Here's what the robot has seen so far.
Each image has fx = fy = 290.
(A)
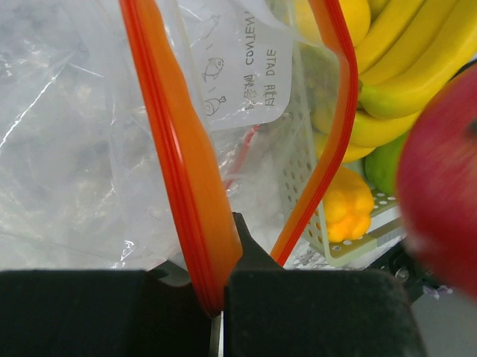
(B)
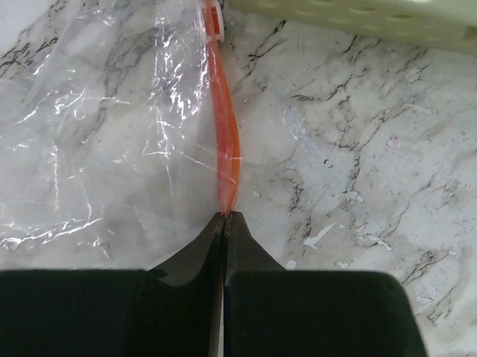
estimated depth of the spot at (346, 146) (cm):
15.1
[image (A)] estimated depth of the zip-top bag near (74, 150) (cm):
23.9
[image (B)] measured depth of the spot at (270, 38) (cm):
13.1
